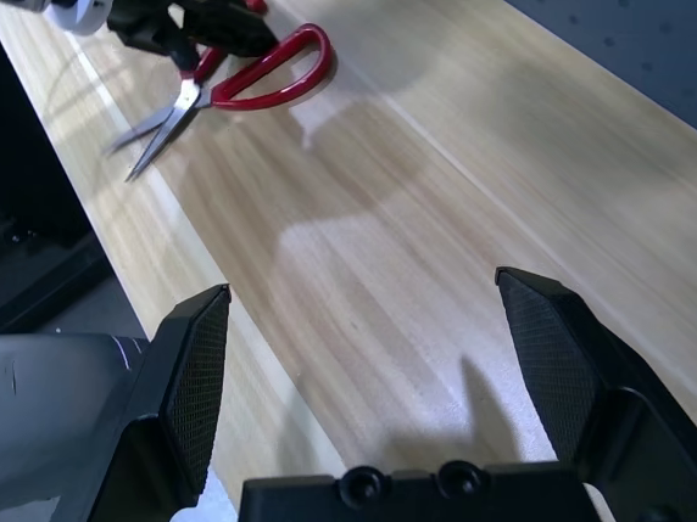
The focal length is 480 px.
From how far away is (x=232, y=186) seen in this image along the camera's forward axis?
0.930ft

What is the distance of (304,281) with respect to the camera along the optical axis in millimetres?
253

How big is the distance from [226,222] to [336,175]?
6.9 centimetres

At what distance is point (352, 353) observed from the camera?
23.4 centimetres

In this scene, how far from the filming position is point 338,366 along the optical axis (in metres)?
0.234

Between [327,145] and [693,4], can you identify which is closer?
[693,4]

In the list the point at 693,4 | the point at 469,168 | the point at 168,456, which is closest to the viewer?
the point at 168,456

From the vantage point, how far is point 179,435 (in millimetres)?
84

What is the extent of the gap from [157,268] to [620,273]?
24.2cm

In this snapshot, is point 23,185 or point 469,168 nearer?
point 469,168

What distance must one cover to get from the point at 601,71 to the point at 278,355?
8.98 inches

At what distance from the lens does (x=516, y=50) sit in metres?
0.274

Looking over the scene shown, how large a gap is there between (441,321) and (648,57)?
0.161 m

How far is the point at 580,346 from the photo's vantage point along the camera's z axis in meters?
0.089

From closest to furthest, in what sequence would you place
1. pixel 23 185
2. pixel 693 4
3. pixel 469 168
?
pixel 693 4 < pixel 469 168 < pixel 23 185

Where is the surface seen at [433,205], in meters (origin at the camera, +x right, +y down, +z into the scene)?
(0.044, -0.029, 0.252)

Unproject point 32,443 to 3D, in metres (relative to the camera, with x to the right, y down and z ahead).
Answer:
(-0.157, 0.091, 0.231)

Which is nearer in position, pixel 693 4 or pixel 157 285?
pixel 693 4

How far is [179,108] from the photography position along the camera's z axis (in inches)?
12.14

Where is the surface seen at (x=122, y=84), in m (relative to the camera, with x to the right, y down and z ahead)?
(-0.158, -0.124, 0.331)

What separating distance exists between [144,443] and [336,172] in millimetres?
210

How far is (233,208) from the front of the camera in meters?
0.278

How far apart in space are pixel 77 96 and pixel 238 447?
272mm
